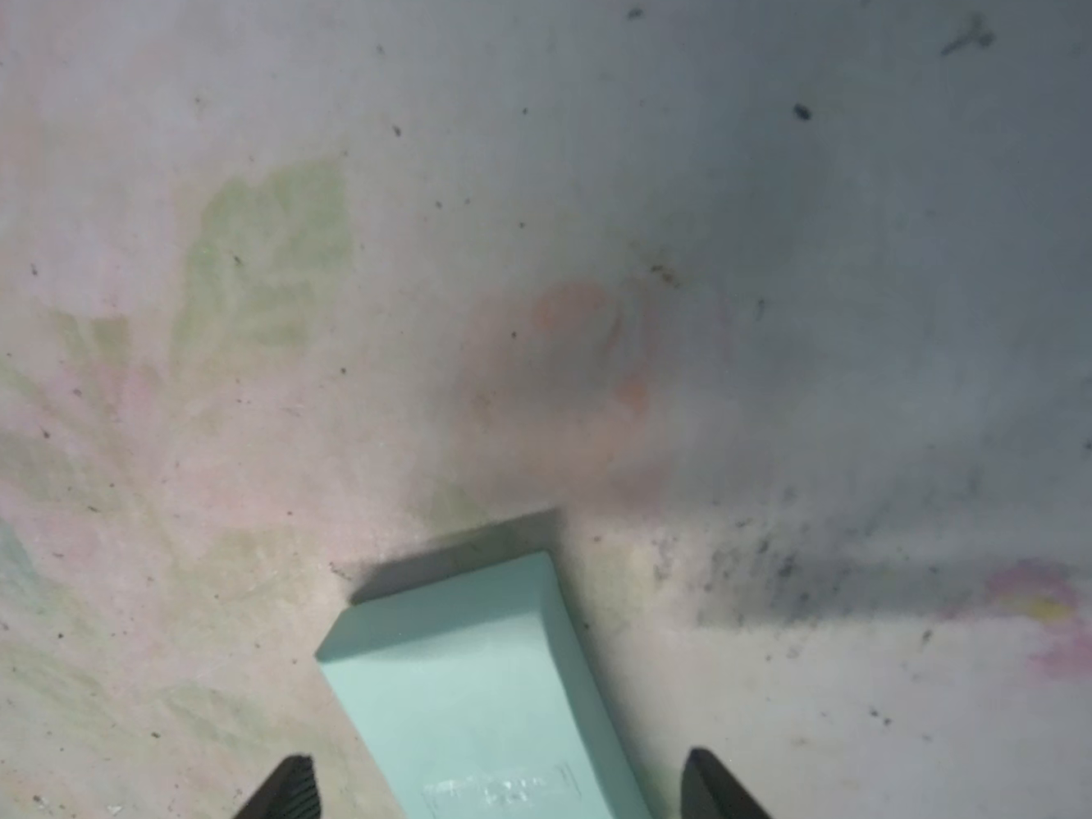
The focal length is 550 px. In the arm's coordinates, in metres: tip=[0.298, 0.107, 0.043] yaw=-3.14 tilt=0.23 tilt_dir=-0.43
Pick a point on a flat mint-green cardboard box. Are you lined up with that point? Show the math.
Flat mint-green cardboard box: pixel (455, 674)
Where the gripper would land: (503, 704)
Offset right in the picture ≈ -0.009 m
Offset up in the picture ≈ 0.006 m
Picture right, in the arm's axes = (cos(yaw), sin(yaw)) = (cos(-3.14), sin(-3.14)) = (-1.000, -0.002)
Picture up, in the arm's axes = (-sin(yaw), cos(yaw)) = (0.002, -1.000)
Move = offset right × picture right + offset up × picture up = -0.009 × (-1.000, -0.002) + 0.006 × (0.002, -1.000) = (0.009, -0.006) m
Target = tip + move = (0.298, 0.107) + (0.009, -0.006) = (0.307, 0.101) m
Distance to move = √(0.009² + (-0.006)²) = 0.011 m
Lined up (within 0.02 m)? 0.011 < 0.02, so yes
